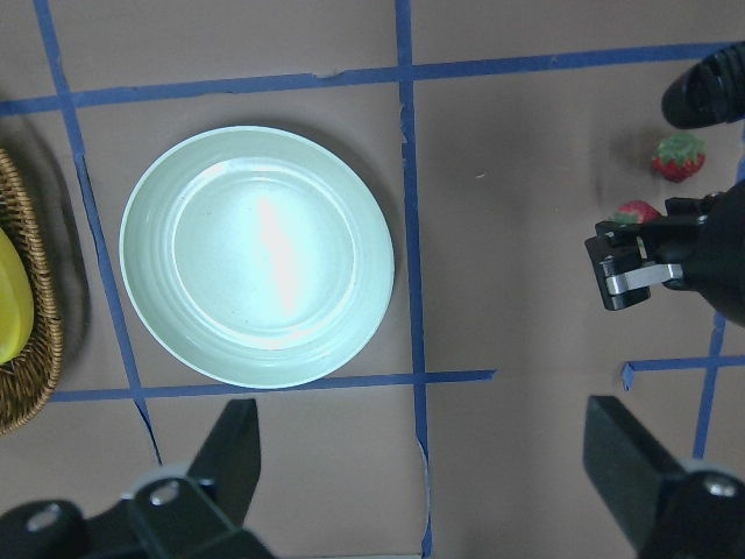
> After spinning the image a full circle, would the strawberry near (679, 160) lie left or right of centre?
right
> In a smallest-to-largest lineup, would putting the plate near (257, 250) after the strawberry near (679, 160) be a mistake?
no
